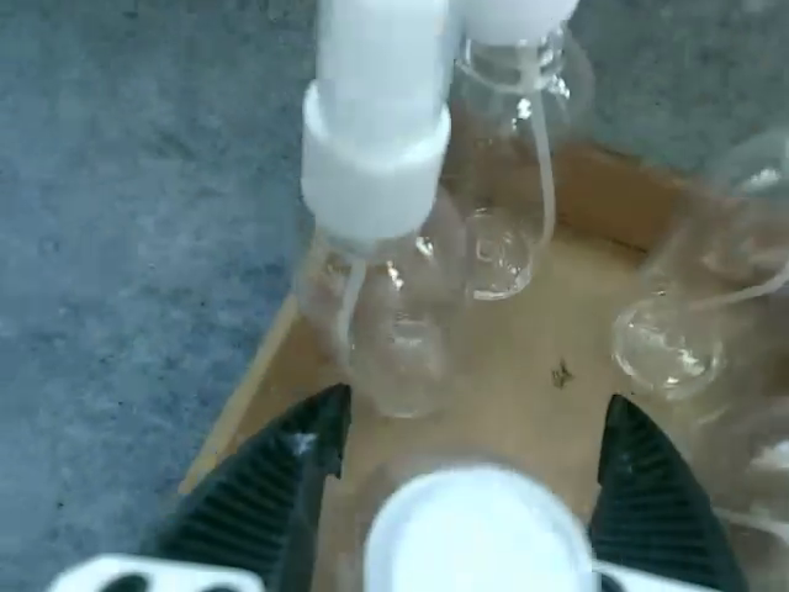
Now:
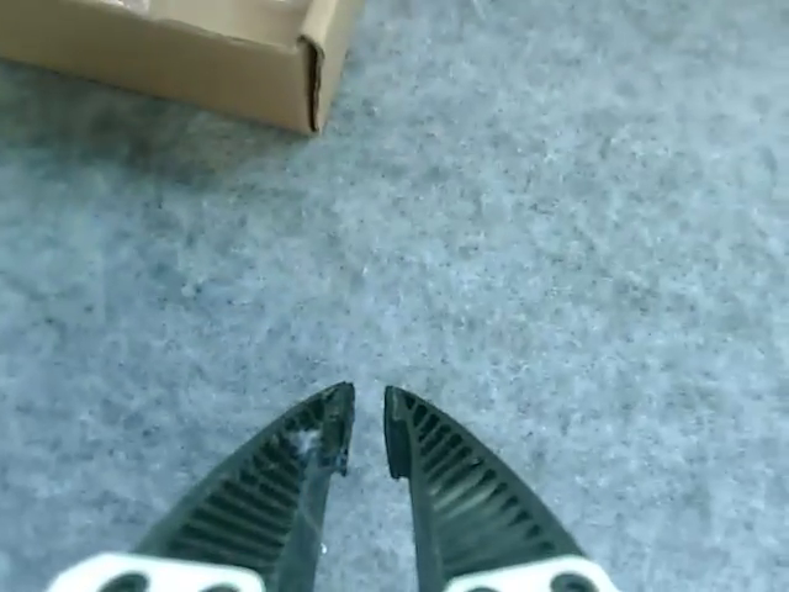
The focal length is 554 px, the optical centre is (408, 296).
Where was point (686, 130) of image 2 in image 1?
out of view
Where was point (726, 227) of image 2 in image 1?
out of view
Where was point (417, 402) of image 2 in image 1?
on the gripper
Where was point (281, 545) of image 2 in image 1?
on the gripper
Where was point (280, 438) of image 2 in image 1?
on the gripper
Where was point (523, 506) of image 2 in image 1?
on the gripper
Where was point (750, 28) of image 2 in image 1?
out of view
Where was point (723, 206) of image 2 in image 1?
out of view
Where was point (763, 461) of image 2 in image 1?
out of view
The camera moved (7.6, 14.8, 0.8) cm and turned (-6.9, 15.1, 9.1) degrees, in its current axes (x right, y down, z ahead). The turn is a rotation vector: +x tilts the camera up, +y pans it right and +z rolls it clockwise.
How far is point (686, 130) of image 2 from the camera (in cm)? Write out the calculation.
Match in image 1: out of view, so can't triangulate
Depth by eye ≈ 18.4 cm
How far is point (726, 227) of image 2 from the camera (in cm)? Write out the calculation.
Match in image 1: out of view, so can't triangulate
Depth by eye ≈ 17.5 cm
